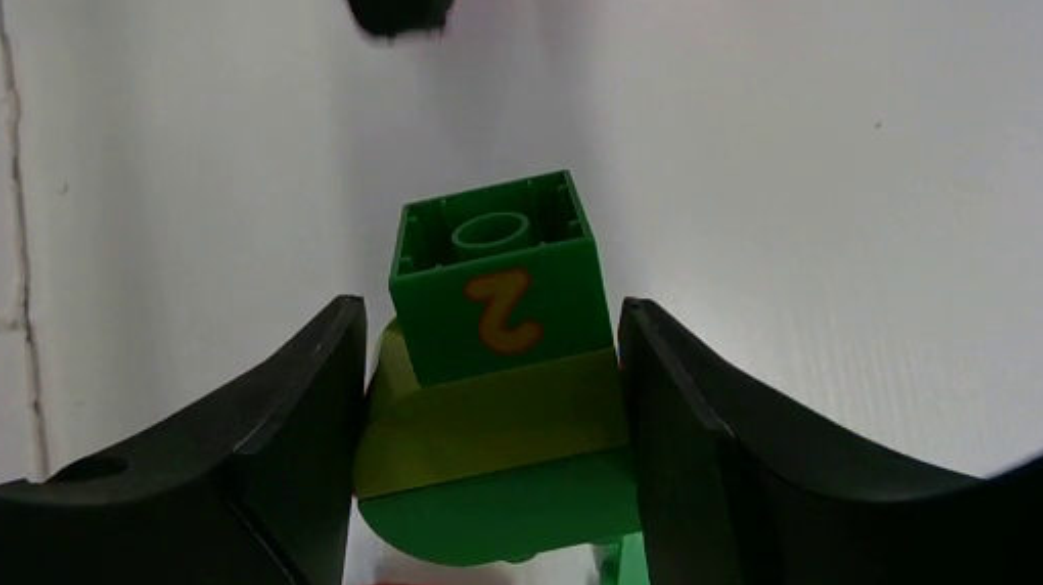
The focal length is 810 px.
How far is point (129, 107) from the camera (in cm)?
34.1
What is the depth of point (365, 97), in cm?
33.3
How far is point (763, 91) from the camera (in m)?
0.319
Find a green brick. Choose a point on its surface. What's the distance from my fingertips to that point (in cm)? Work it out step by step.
Where the fingertips would meet: pixel (494, 319), depth ≈ 14.9 cm
Green brick: pixel (497, 285), depth ≈ 11.9 cm
Ahead = object depth − fingertip depth = 11.9 − 14.9 = -3.0 cm
Right of the fingertips ≈ 0.1 cm
Down from the fingertips ≈ -0.9 cm
Straight-line distance = √(ahead² + right² + down²) = √((-3.0)² + 0.1² + (-0.9)²) = 3.1 cm
